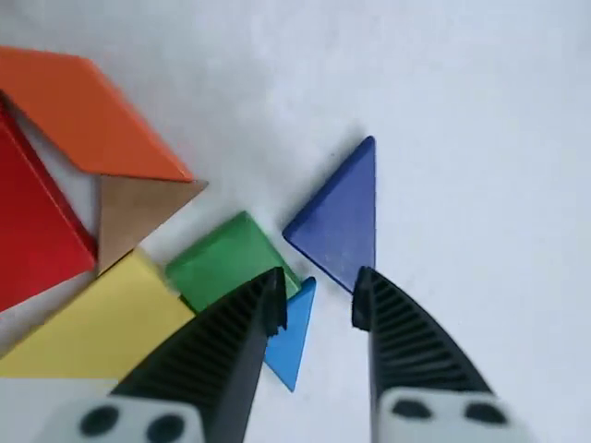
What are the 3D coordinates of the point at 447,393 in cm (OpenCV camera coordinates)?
(2.7, 3.3, 7.9)

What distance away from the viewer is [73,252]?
0.461 ft

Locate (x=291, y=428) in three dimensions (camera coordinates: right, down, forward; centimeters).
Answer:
(-0.6, 9.1, 18.5)

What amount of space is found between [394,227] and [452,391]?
0.307 ft

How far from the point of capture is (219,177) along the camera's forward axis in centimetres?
15.1

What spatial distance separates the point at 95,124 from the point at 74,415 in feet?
0.301

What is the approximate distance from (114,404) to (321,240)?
94 mm

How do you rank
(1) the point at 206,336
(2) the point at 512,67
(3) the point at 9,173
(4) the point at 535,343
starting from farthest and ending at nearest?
(4) the point at 535,343 > (2) the point at 512,67 > (3) the point at 9,173 > (1) the point at 206,336

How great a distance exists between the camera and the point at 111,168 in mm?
137

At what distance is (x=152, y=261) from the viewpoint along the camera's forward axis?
0.153 metres

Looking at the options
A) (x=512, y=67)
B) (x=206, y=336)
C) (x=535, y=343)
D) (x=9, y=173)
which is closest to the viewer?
(x=206, y=336)

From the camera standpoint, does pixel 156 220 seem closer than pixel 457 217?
Yes

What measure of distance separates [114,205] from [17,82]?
0.046 metres

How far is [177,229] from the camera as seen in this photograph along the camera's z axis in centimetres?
15.3

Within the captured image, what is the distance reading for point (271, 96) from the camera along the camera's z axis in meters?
0.148

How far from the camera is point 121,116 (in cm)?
13.4

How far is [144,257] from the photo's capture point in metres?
0.151

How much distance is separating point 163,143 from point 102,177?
0.023 meters

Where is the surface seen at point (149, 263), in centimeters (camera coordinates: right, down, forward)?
(-5.6, 1.5, 15.0)

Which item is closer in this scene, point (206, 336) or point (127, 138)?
point (206, 336)

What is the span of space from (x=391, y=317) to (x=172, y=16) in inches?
4.58

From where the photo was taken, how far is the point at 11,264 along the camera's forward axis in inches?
5.44

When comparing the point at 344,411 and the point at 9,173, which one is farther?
the point at 344,411
